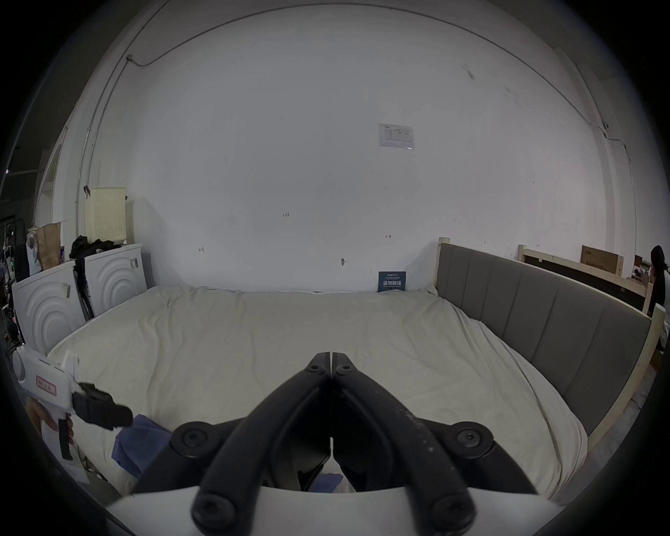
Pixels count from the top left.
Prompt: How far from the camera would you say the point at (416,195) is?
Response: It's 108.8cm away.

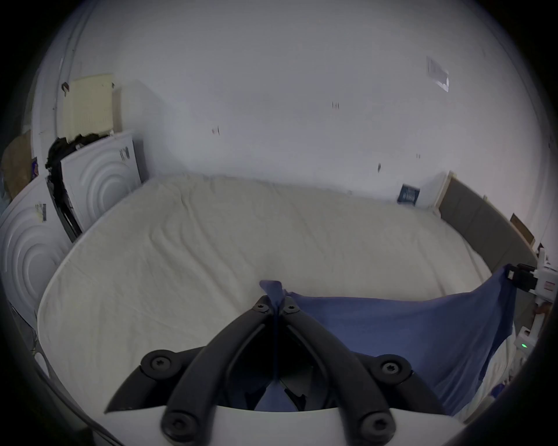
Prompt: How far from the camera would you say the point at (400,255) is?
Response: It's 48.2cm away.

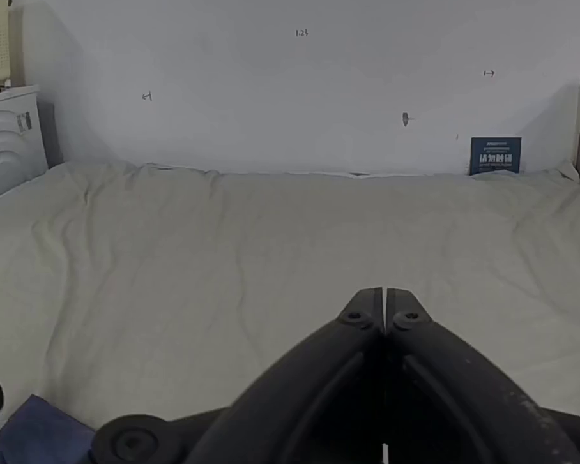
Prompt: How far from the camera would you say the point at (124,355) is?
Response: It's 52.2cm away.

